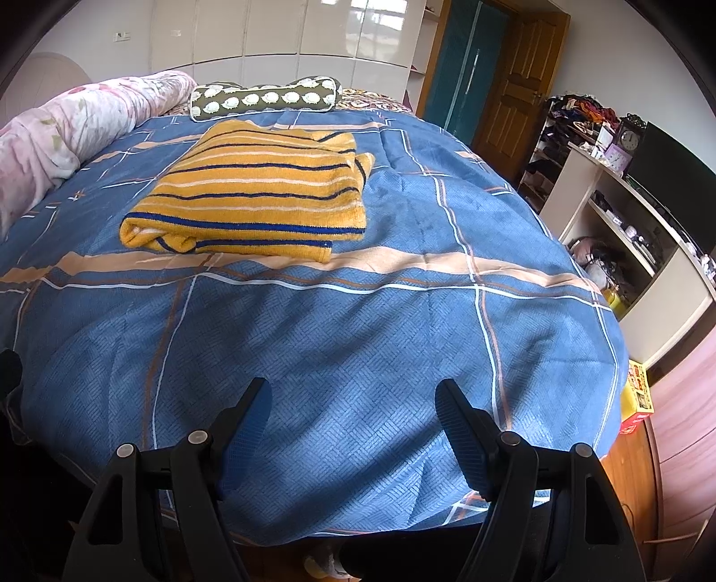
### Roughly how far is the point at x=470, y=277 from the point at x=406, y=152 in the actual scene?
Around 305 millimeters

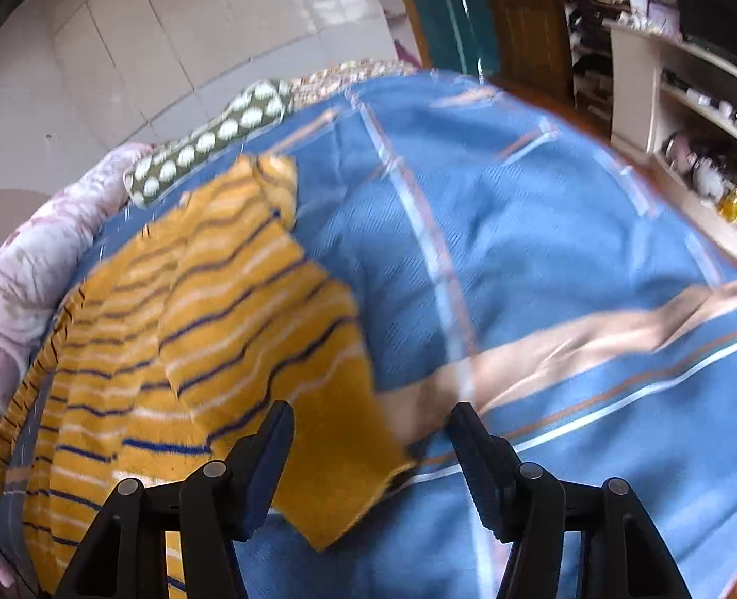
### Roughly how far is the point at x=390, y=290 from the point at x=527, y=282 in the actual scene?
Around 75 millimeters

